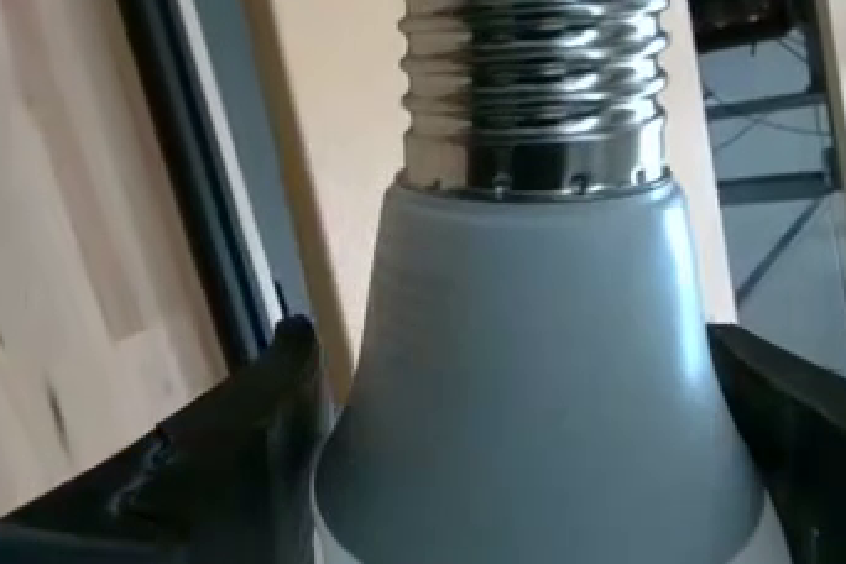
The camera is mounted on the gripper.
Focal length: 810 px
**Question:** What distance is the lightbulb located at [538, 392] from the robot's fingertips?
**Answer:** Straight-line range from the fingertips to the lightbulb located at [538, 392]: 29 mm.

